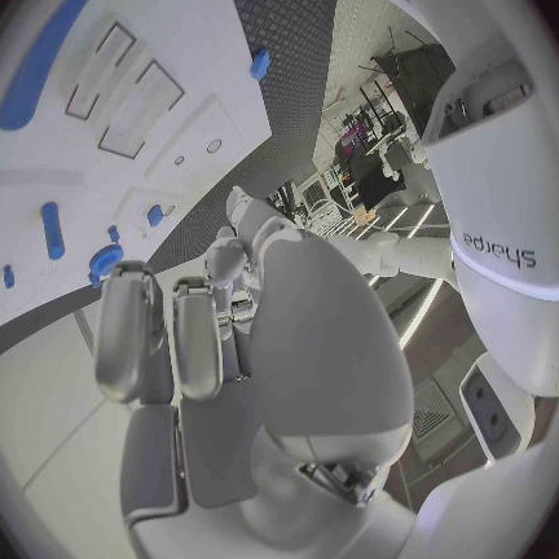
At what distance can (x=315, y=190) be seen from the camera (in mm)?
2481

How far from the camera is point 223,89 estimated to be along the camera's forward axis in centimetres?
14.0

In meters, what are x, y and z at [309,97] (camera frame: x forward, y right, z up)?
(0.247, 0.059, 0.262)

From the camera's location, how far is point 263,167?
0.412 meters

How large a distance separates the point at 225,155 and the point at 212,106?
104 mm

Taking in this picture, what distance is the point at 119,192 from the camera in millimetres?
145

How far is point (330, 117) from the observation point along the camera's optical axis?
62.29 inches

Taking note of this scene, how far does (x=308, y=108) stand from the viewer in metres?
0.277

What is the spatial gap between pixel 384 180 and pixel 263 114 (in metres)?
2.809

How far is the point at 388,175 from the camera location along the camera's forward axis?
6.844ft

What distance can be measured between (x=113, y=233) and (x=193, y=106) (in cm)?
18.5

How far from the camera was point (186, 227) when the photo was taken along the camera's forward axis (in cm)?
40.4

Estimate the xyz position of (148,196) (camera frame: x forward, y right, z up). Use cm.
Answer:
(19.3, -18.6, 9.5)

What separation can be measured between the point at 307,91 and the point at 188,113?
0.672ft

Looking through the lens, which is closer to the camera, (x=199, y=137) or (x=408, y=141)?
(x=199, y=137)

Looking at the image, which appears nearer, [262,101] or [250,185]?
[262,101]

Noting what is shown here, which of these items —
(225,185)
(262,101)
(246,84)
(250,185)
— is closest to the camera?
(246,84)

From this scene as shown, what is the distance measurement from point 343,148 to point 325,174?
1.478m

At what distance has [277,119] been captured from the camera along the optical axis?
263 millimetres

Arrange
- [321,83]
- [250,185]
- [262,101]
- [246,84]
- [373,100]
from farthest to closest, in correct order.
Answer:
[373,100] → [250,185] → [321,83] → [262,101] → [246,84]

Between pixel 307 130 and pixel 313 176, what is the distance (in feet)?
7.346

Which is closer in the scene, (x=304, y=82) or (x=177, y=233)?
(x=304, y=82)

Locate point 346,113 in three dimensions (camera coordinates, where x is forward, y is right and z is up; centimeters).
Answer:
(163.9, 82.1, 157.6)
